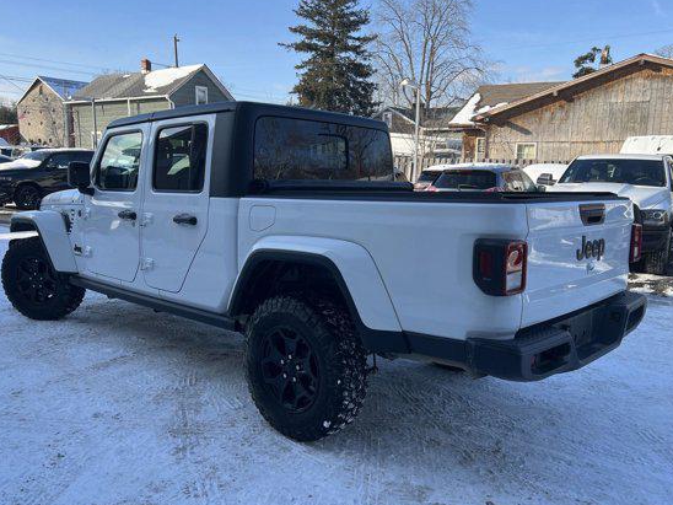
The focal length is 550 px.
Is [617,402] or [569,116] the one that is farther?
[569,116]

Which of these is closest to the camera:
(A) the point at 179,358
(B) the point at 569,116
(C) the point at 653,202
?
(A) the point at 179,358

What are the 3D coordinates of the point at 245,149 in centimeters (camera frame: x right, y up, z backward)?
(-57, 64, -342)

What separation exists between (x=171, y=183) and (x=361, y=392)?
197 centimetres

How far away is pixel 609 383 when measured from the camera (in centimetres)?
411

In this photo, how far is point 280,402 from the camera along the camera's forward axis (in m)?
3.19

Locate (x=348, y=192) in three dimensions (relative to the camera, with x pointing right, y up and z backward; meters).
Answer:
(0.08, 0.44, -4.01)

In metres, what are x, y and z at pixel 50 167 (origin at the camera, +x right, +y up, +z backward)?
(-8.31, 2.47, -16.05)

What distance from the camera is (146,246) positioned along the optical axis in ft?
13.2

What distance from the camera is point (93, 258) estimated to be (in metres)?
4.64

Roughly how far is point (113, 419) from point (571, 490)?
2.63 m

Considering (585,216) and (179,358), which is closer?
(585,216)

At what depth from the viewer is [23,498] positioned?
2599 mm

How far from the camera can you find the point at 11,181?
51.1ft

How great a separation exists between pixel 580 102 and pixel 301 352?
2245 centimetres

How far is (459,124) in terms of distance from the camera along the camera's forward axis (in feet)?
82.1

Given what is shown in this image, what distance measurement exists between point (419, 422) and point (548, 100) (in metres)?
22.1

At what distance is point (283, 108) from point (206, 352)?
7.23 feet

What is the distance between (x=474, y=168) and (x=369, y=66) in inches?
1054

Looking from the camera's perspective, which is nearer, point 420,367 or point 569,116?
point 420,367

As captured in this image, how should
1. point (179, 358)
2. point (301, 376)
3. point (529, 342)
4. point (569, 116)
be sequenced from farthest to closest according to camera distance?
point (569, 116) > point (179, 358) > point (301, 376) > point (529, 342)

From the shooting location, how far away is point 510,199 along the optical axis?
262 centimetres

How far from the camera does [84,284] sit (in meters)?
4.82
